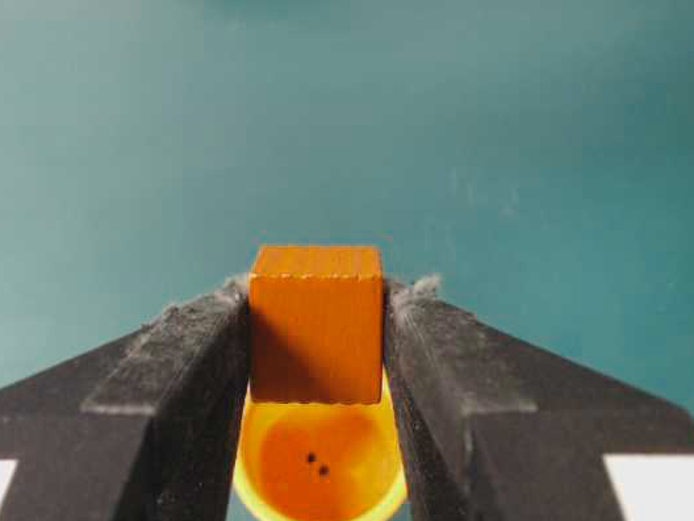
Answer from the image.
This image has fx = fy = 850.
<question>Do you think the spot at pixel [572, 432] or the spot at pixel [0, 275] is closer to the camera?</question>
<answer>spot at pixel [572, 432]</answer>
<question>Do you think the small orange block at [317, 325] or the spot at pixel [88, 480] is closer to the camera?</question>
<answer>spot at pixel [88, 480]</answer>
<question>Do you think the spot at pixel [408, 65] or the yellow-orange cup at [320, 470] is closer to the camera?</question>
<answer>yellow-orange cup at [320, 470]</answer>
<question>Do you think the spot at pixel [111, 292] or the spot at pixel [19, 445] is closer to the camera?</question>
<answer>spot at pixel [19, 445]</answer>
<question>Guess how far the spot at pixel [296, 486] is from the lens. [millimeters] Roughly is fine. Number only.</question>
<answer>313</answer>
